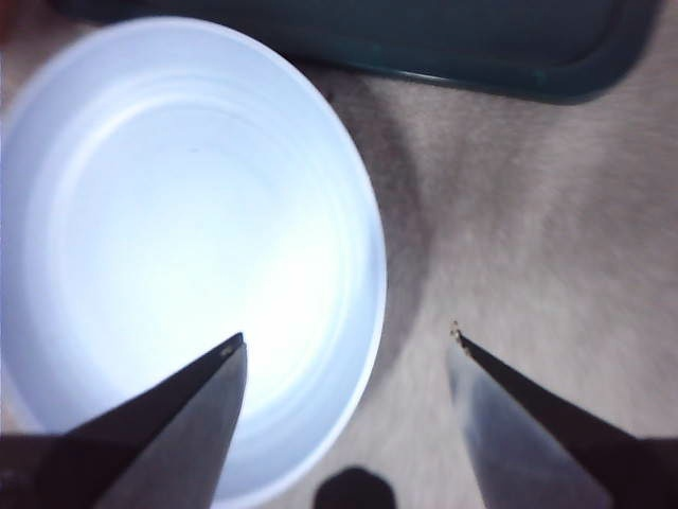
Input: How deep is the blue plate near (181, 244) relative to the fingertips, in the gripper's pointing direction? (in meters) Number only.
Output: 0.100
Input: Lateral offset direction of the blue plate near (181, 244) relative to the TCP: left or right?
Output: left
